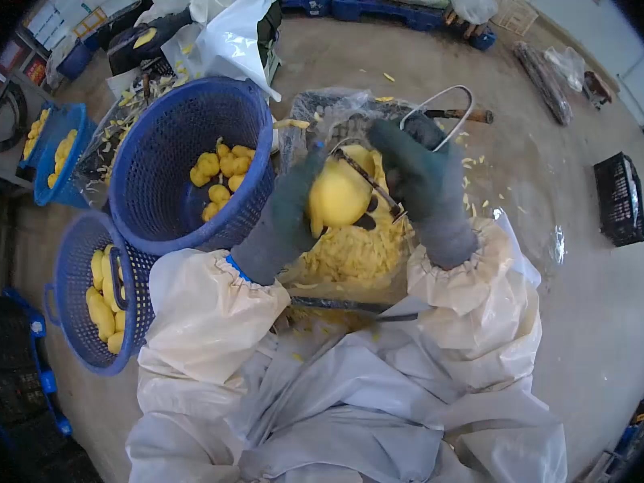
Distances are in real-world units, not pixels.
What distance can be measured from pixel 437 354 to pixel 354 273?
15.36 inches

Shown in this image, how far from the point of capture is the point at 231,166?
0.719 m

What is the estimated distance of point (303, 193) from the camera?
0.741 feet

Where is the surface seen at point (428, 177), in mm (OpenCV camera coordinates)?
(87, -53, 185)

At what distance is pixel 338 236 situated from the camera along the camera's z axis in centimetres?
68.0

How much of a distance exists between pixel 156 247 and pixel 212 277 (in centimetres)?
30.4

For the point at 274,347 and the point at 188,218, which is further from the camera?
the point at 188,218

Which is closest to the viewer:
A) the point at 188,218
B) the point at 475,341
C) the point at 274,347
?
the point at 475,341

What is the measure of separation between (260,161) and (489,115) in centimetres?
45.2

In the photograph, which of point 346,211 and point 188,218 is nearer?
point 346,211

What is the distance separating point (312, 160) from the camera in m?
0.216

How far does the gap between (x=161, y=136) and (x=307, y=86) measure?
59.0cm

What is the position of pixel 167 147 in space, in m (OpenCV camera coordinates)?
(-0.482, -0.293, 0.622)

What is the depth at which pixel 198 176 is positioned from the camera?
746 mm

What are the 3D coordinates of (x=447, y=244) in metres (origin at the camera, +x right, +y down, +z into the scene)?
(0.115, 0.003, 0.206)

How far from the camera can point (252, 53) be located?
371 millimetres

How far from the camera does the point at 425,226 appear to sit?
216mm

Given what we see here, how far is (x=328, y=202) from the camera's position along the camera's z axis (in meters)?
0.239

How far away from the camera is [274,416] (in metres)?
0.316

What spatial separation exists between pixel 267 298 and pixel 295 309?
1.646 ft

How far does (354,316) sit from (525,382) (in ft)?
1.443

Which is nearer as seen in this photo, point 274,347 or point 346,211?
point 346,211

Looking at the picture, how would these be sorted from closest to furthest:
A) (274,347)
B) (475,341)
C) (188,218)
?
(475,341) < (274,347) < (188,218)
